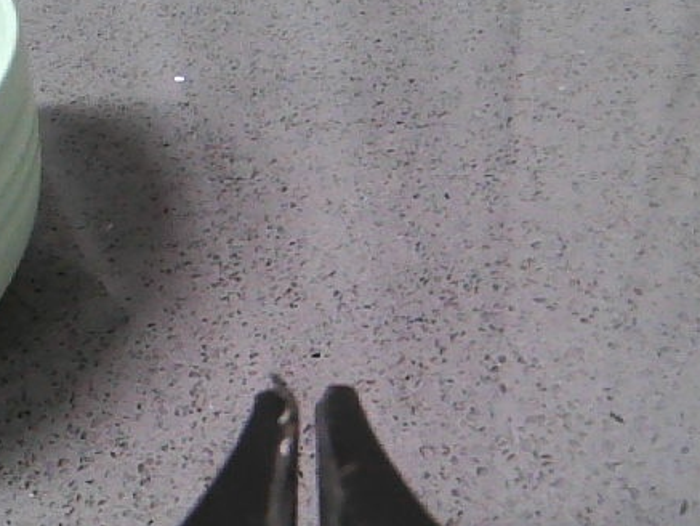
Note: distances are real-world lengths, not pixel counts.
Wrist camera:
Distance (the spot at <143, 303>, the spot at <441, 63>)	17.9 centimetres.
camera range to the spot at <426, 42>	37.5 centimetres.
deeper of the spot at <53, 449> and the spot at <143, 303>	The spot at <143, 303>.
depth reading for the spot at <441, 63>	36.1 centimetres.
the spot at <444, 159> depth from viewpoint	31.4 centimetres.
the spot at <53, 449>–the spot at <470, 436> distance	12.4 centimetres.
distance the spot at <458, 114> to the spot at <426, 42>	6.0 centimetres.
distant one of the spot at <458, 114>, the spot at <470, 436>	The spot at <458, 114>.
